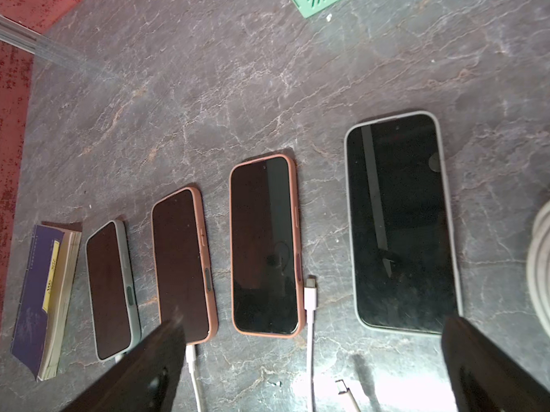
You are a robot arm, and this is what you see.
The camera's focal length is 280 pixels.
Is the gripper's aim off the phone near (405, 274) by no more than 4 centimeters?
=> no
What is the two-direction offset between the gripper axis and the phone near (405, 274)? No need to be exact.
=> right: 7 centimeters and down: 6 centimeters
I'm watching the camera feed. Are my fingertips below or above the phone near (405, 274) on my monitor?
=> below
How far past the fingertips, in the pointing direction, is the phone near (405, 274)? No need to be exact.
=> 9 centimeters
